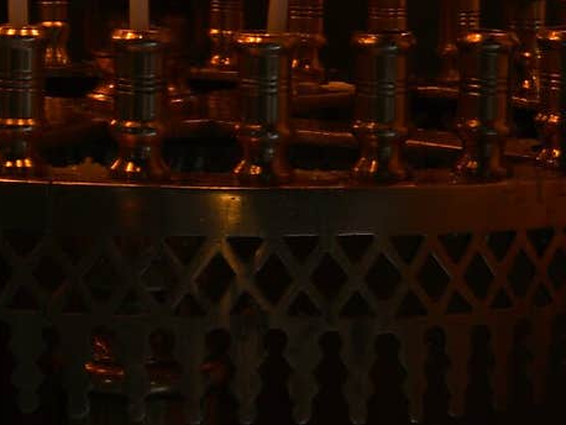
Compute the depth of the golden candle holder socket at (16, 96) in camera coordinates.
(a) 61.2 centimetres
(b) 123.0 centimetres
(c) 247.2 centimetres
b

